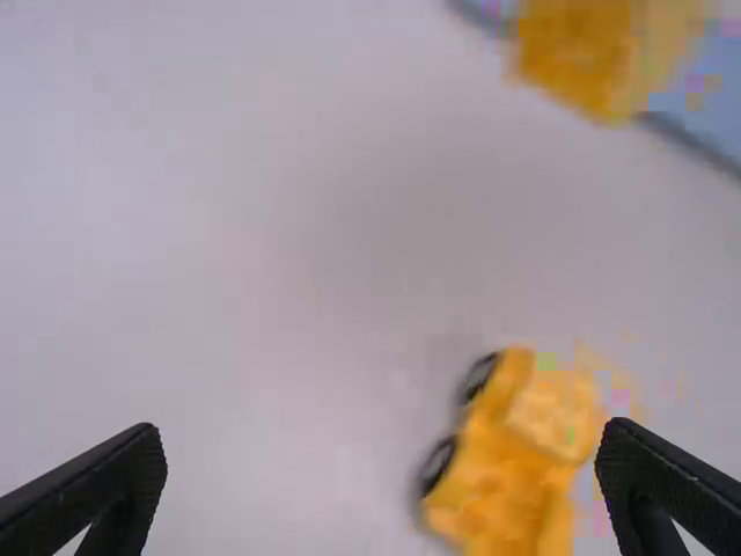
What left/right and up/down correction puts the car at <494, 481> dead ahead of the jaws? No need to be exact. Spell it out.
Right five centimetres, down eight centimetres.
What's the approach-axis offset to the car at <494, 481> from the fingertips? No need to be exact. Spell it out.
Six centimetres.
